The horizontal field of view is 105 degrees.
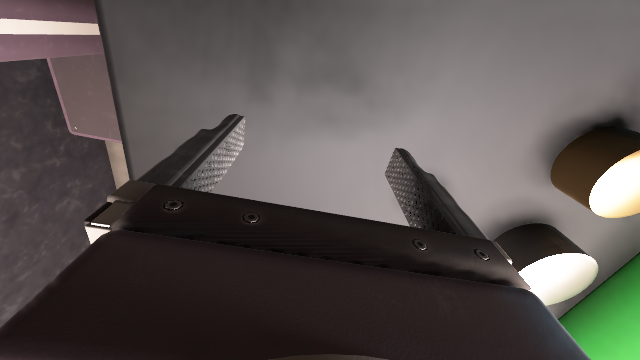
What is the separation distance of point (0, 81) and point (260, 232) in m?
1.091

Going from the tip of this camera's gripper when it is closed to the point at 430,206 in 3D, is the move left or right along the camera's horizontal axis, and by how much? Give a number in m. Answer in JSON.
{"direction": "right", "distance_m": 0.057}

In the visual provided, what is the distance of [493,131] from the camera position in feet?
0.785

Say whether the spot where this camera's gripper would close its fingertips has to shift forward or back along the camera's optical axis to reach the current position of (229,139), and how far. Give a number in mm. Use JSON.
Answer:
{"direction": "back", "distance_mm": 43}

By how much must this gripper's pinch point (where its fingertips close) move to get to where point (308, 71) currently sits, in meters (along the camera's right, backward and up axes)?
(-0.010, -0.029, 0.069)

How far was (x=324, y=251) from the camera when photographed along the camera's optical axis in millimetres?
63

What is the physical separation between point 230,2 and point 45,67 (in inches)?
40.14

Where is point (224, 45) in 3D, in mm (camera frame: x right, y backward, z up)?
(-79, -203, 111)

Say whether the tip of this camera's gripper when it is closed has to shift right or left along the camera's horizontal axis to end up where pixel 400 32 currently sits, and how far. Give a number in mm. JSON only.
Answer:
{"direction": "right", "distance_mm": 65}

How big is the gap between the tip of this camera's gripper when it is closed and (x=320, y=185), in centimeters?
9.2

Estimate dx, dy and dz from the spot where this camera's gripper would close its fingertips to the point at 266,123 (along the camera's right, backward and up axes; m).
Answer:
(-0.051, -0.052, 0.030)

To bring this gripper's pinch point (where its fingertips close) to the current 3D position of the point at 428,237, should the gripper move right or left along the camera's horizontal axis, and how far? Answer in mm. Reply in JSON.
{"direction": "right", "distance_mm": 35}

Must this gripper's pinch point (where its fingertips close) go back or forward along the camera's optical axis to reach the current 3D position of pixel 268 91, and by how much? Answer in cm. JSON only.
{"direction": "forward", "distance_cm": 3.7}

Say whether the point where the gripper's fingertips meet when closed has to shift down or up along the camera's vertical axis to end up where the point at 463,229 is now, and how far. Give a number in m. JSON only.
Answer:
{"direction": "down", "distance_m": 0.046}

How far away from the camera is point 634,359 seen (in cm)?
30.6

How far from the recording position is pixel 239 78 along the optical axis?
216mm

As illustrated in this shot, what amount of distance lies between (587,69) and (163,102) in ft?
1.232

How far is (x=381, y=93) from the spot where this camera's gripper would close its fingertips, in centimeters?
8.6

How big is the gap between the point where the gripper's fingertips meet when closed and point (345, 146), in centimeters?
7.0

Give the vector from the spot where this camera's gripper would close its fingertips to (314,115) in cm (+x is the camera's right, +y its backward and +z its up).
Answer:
(-0.5, -4.8, 3.6)
